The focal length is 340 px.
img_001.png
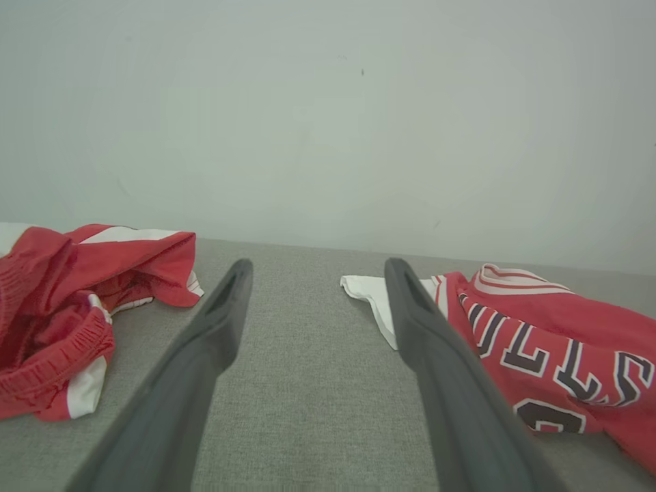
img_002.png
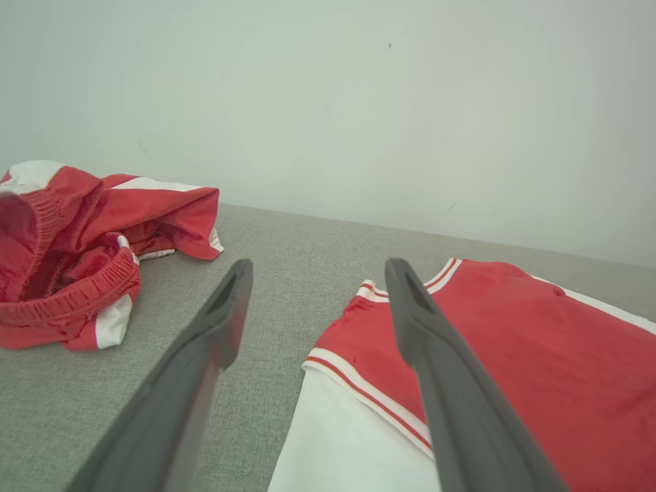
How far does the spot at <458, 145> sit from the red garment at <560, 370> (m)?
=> approximately 0.453 m
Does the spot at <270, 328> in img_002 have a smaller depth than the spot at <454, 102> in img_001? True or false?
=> true
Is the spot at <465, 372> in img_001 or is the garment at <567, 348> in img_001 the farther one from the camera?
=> the garment at <567, 348> in img_001
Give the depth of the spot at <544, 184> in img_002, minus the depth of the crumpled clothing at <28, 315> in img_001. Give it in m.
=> 0.414 m
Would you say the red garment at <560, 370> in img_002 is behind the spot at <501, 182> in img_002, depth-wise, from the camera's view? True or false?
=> false
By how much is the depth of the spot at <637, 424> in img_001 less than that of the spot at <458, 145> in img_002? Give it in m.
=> 0.385 m
